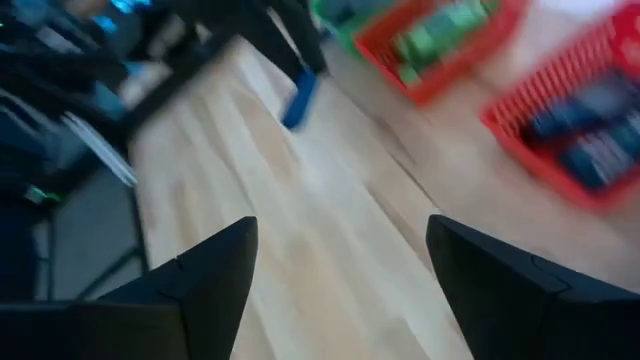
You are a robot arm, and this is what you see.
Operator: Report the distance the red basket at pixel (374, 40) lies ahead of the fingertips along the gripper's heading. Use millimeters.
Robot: 327 mm
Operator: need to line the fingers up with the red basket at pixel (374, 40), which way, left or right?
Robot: right
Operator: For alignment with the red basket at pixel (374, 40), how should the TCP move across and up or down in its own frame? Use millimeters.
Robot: 56 mm right / 74 mm up
